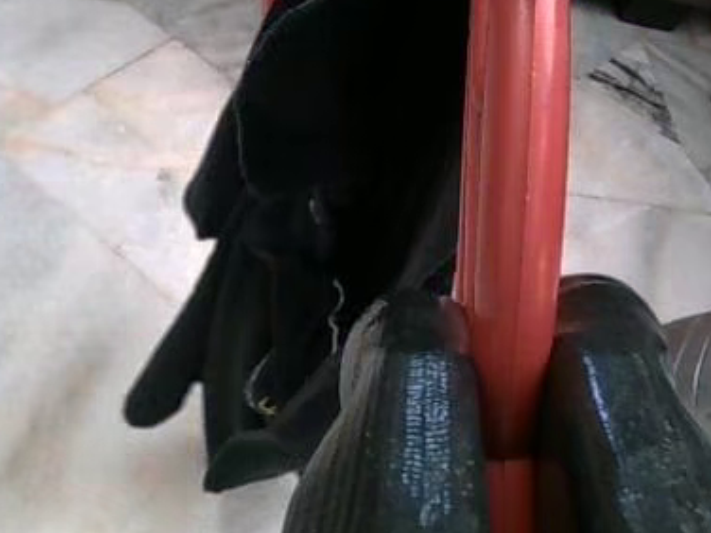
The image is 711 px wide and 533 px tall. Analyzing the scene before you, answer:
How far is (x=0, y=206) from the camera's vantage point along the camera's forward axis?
0.92m

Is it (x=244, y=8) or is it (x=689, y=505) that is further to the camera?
(x=244, y=8)

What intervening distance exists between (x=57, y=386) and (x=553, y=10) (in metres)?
0.83

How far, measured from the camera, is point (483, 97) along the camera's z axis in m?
0.08

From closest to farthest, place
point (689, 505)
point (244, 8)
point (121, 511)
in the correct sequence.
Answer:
point (689, 505) → point (121, 511) → point (244, 8)

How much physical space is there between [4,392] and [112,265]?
18.2 centimetres

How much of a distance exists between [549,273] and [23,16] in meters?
1.15

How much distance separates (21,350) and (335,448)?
2.774ft

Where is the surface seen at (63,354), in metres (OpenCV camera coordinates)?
(-0.307, 0.094, 0.841)

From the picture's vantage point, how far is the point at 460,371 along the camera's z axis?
0.237ft

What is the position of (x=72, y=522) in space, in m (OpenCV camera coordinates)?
(-0.267, 0.244, 0.750)

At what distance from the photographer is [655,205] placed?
121.5 centimetres

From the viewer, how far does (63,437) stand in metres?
0.79

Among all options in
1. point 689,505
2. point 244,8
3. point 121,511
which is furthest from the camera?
point 244,8

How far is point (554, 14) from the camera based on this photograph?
0.252 ft

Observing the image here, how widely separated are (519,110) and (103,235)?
0.91m

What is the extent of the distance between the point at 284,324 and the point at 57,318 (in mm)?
577

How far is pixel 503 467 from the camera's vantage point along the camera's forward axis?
0.250 feet

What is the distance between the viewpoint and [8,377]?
815 mm

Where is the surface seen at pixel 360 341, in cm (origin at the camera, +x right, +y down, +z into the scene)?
(0.1, 0.8, 8.0)

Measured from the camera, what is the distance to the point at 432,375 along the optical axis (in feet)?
0.23
